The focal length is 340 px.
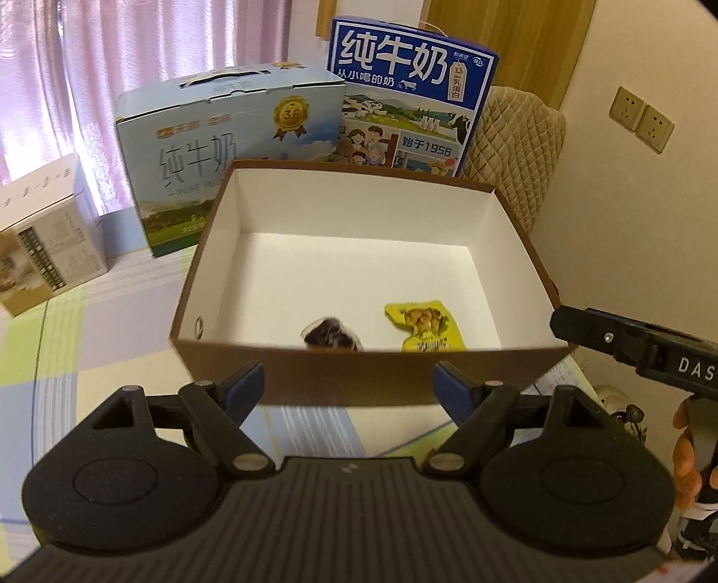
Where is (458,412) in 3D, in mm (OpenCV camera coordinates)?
(40, 46, 111)

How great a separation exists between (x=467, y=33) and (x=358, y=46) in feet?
0.830

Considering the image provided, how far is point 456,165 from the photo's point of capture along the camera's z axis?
18.81 inches

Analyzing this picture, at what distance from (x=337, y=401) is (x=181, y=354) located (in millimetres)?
148

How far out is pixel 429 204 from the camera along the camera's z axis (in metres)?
0.426

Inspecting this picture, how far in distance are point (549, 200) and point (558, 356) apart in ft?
2.456

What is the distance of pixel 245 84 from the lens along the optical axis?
320 mm

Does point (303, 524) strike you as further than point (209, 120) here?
No

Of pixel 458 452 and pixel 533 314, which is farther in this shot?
pixel 533 314

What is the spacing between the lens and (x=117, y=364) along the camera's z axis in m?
0.297

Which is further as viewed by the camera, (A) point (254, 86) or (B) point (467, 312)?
(B) point (467, 312)

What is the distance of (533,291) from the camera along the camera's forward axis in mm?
325

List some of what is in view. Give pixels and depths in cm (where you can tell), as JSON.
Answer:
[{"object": "dark blue milk carton", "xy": [408, 98], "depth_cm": 41.1}, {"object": "dark snack packet", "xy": [331, 337], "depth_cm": 34.7}, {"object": "light blue milk carton", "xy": [224, 152], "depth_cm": 34.8}, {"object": "small white box", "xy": [45, 233]}, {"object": "yellow snack packet", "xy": [424, 327], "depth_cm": 36.6}]

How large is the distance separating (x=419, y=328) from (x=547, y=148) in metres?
0.660

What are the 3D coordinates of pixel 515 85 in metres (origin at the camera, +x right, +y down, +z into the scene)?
(0.363, -0.441, 0.571)

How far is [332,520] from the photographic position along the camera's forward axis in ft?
0.148

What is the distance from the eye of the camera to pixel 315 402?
0.976 feet

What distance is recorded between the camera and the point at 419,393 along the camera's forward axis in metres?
0.293
